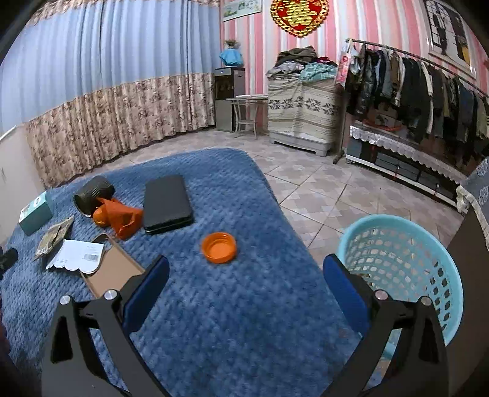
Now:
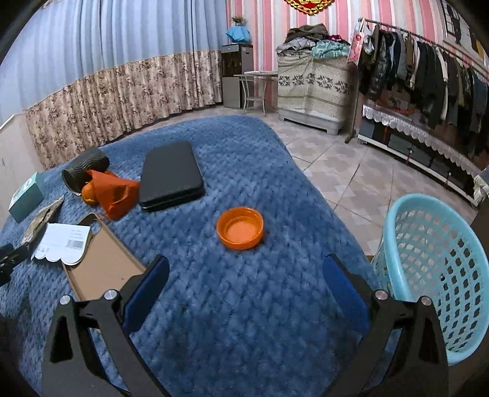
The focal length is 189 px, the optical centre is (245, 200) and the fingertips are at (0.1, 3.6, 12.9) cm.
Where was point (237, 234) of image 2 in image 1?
[216, 251]
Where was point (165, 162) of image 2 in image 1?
[162, 194]
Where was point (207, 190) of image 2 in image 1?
[196, 218]
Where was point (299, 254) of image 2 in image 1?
[262, 267]
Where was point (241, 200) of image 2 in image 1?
[220, 226]
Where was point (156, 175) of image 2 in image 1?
[155, 204]
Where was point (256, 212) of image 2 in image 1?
[231, 236]
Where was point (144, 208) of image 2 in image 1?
[147, 231]
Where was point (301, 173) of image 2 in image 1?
[275, 201]
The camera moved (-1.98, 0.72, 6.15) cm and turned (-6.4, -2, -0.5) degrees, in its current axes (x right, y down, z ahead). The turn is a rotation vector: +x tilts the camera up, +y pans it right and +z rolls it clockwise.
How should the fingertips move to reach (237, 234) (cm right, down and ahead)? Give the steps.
In image 1: (216, 251)
Lens distortion: small
Corrected for the turn = (216, 251) rotated by (6.4, 2, 0.5) degrees = (223, 229)
Parallax in x = 223 − 237 = -14 px
Pixels from centre = 223 − 245 = -22 px
Depth = (focal length × move right − pixels from centre × move ahead) ÷ parallax = (189 × (-1.98) − (-22) × 6.15) ÷ (-14) = (-374.22 − (-135.3)) ÷ (-14) = -238.92 ÷ (-14) = 17.1 cm
Right of the camera = (x − centre x) × depth ÷ focal length = (237 − 245) × 17.1 ÷ 189 = -0.7 cm
Down from the camera = (y − centre y) × depth ÷ focal length = (234 − 200) × 17.1 ÷ 189 = 3.1 cm
From the fingertips = (right, down, depth) − fingertips = (-0.7, 3.1, 17.1) − (0.1, 3.6, 12.9) = (-0.8, -0.5, 4.2) cm
Between the fingers? no
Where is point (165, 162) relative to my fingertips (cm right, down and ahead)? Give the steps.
In image 1: (162, 194)
Lens distortion: too large to triangulate
Estimated depth ≈ 24.1 cm
Right of the camera ≈ -11.0 cm
Down from the camera ≈ -5.3 cm
From the fingertips = (right, down, depth) − fingertips = (-11.0, -5.3, 24.1) − (0.1, 3.6, 12.9) = (-11.1, -8.9, 11.2) cm
Between the fingers? no
